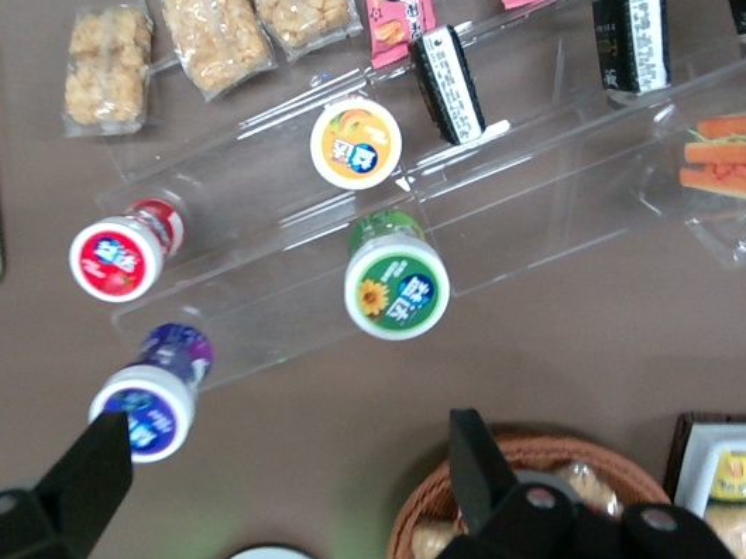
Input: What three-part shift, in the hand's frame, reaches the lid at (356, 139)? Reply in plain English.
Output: The lid at (356, 139) is 2.5cm right, 8.4cm up and 18.2cm forward.
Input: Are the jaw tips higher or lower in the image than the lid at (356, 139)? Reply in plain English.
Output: In the image, the jaw tips appear lower than the lid at (356, 139).
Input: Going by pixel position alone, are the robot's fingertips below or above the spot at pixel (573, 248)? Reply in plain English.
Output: In the picture, the robot's fingertips are below the spot at pixel (573, 248).
